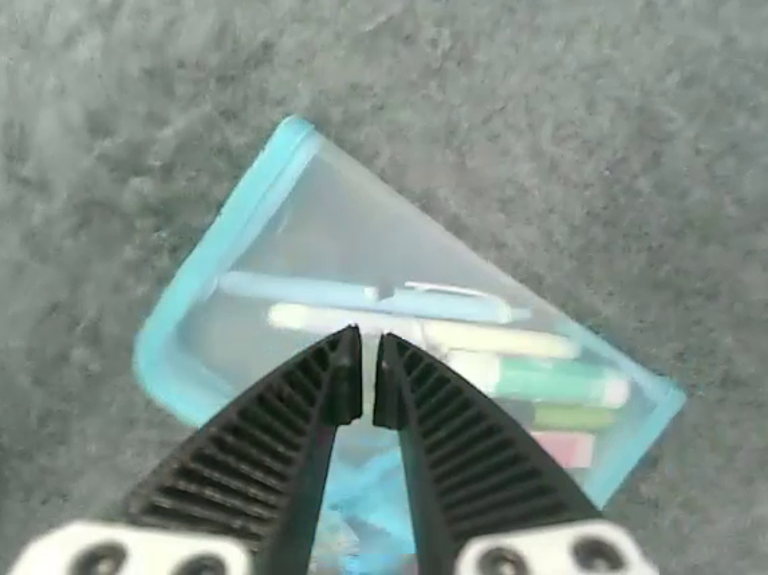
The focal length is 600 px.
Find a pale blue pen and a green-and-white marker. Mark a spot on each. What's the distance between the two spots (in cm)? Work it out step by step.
Pale blue pen: at (416, 299), depth ≈ 26.8 cm
Green-and-white marker: at (528, 379), depth ≈ 27.5 cm
Difference across the image ≈ 6.3 cm
Depth difference = 27.5 - 26.8 = 0.7 cm
Distance = sqrt(difference across the image^2 + depth difference^2) = sqrt(6.3^2 + 0.7^2) = 6.3 cm
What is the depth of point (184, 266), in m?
0.27
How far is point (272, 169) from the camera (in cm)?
26.8
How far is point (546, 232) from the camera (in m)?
0.28
